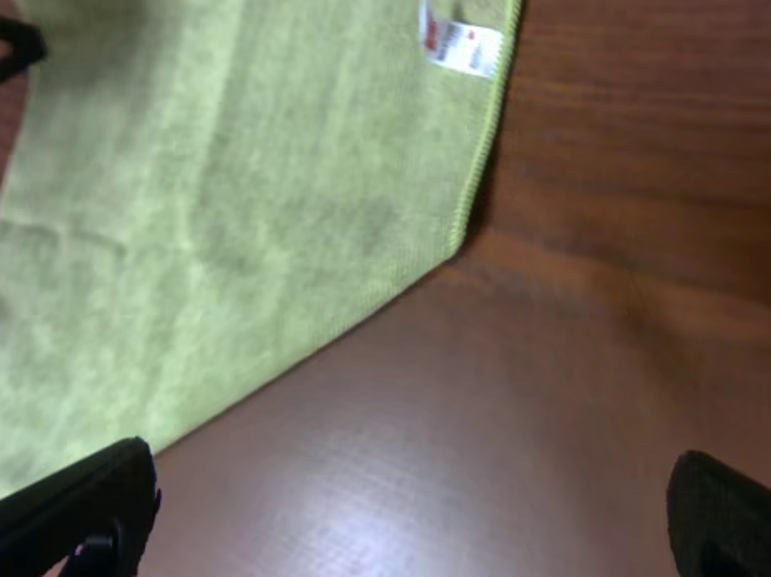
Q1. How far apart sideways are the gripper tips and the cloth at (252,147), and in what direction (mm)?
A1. Left: 77 mm

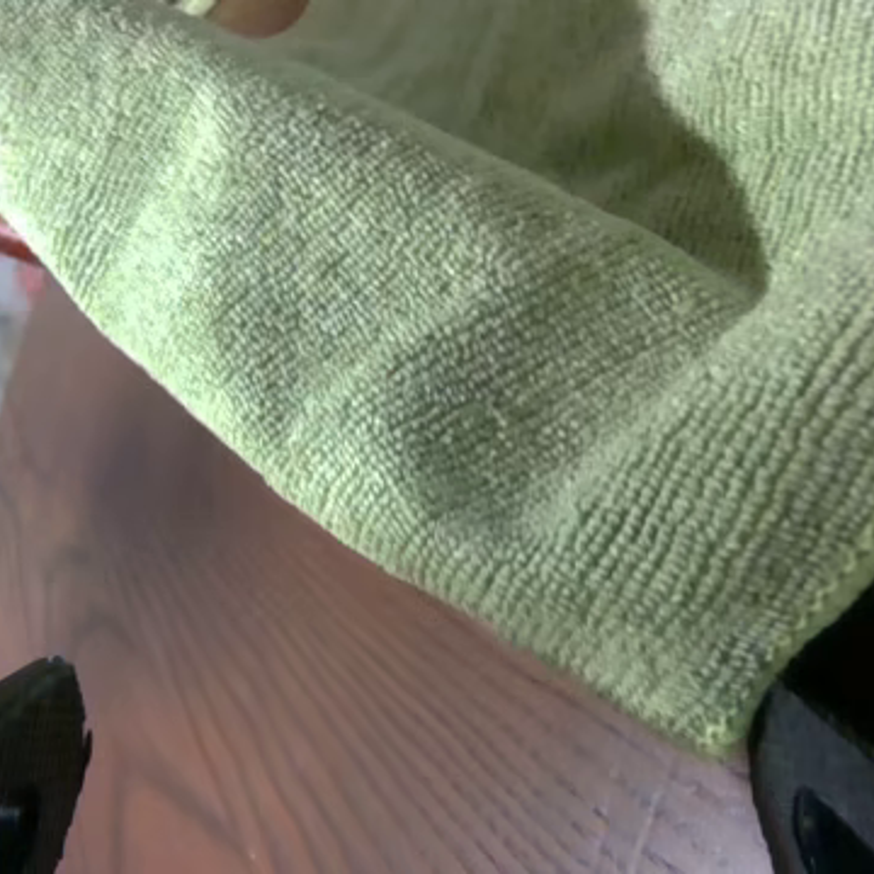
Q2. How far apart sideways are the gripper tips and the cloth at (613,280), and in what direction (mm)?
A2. Right: 28 mm

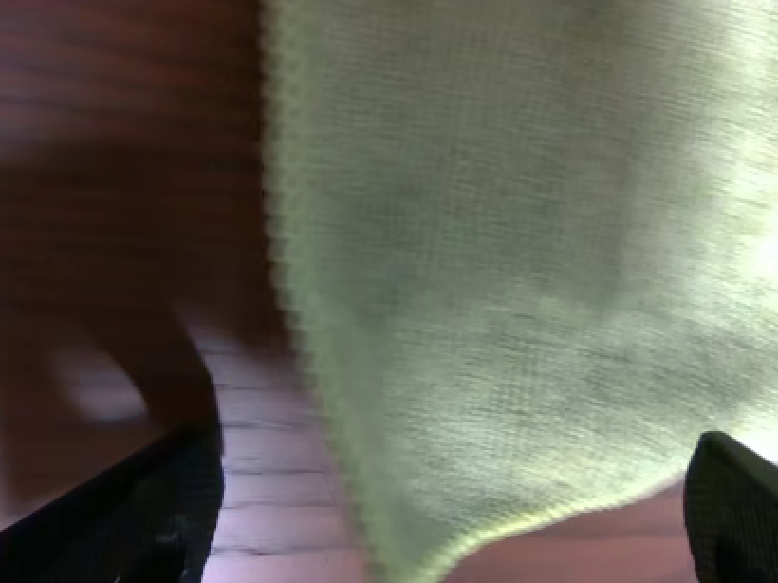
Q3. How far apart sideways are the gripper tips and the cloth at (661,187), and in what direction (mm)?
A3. Right: 43 mm

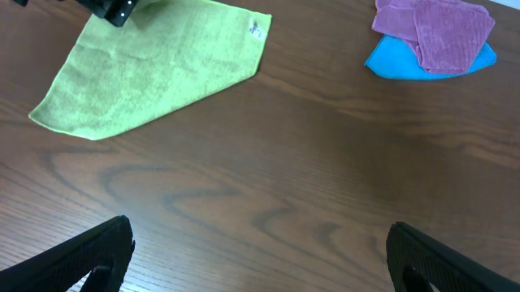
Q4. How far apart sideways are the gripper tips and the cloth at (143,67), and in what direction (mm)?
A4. Left: 192 mm

